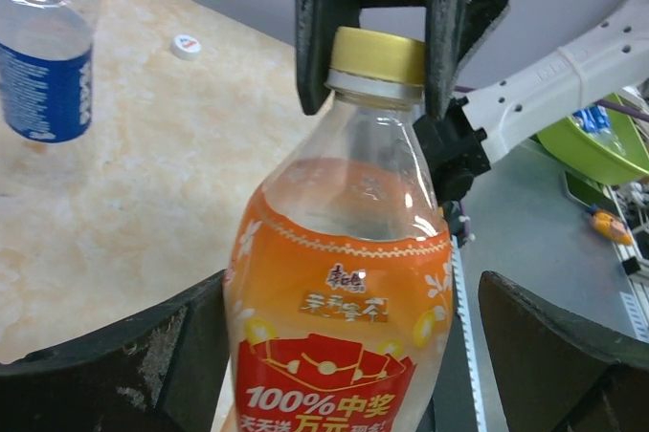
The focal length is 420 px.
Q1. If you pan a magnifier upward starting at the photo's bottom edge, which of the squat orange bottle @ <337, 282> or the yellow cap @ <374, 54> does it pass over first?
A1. the squat orange bottle

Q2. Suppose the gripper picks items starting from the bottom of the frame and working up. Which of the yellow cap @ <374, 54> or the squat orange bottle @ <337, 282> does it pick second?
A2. the yellow cap

